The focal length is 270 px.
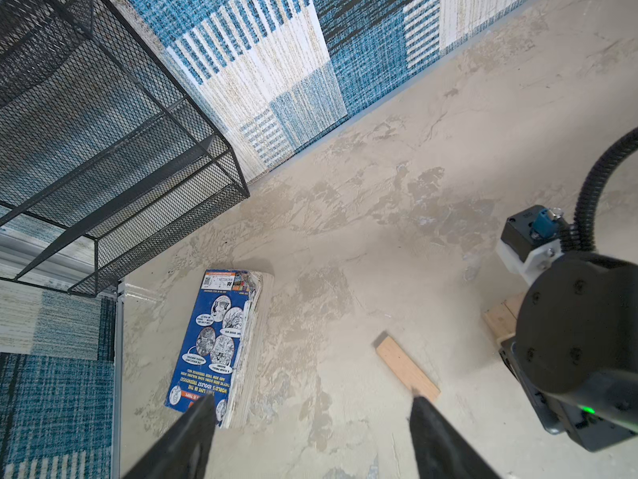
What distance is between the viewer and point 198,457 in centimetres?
8.1

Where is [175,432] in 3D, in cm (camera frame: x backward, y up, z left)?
(-7.3, -4.9, 3.9)

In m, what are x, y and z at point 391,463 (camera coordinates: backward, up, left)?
(-0.300, -0.226, -0.078)

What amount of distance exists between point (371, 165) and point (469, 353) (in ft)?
0.973

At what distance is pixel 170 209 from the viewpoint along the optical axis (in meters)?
0.529

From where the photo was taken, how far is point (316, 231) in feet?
1.479

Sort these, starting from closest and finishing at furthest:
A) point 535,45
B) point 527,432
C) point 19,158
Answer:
point 527,432, point 19,158, point 535,45

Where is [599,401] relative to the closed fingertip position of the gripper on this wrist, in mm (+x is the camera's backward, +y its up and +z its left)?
(-10, -9, -109)

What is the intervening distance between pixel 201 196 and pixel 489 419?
0.543 m

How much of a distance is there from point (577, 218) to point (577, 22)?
51.1 centimetres

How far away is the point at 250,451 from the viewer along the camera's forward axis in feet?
1.156

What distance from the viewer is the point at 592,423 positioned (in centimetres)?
18.6

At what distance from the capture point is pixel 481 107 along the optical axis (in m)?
0.436

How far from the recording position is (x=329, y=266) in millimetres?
417

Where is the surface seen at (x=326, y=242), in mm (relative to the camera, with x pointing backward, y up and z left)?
(-436, -3, -10)

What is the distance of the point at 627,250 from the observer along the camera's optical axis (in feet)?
0.996

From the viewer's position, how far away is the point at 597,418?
0.186 m

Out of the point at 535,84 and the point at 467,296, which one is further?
the point at 535,84

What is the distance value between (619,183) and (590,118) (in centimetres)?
10.0

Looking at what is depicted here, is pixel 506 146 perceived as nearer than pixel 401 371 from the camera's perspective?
No

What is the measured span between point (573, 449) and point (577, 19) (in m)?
0.578

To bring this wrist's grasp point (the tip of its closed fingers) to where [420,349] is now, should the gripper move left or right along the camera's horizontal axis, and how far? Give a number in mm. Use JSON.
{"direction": "right", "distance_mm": 126}

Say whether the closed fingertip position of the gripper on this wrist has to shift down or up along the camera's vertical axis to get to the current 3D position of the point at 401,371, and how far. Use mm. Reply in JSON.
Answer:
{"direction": "down", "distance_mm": 94}

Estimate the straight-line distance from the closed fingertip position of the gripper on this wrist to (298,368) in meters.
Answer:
0.302

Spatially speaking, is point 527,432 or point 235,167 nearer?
point 527,432

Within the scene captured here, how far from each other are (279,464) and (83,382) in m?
0.409

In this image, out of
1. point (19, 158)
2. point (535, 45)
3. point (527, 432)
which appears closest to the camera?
point (527, 432)
